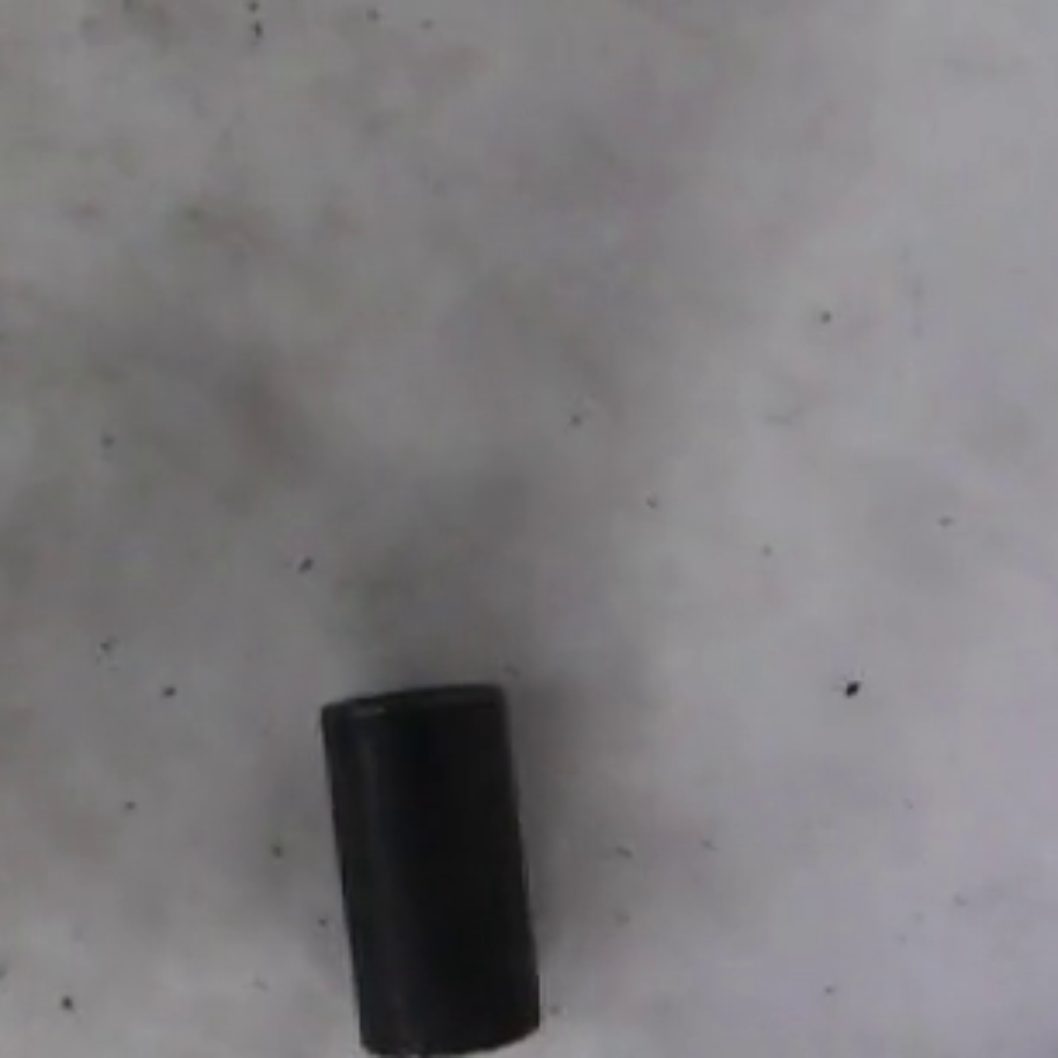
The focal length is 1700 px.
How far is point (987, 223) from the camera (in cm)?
16.5
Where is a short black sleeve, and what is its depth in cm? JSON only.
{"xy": [430, 869], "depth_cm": 15.5}
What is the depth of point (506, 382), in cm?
16.6
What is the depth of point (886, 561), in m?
0.17
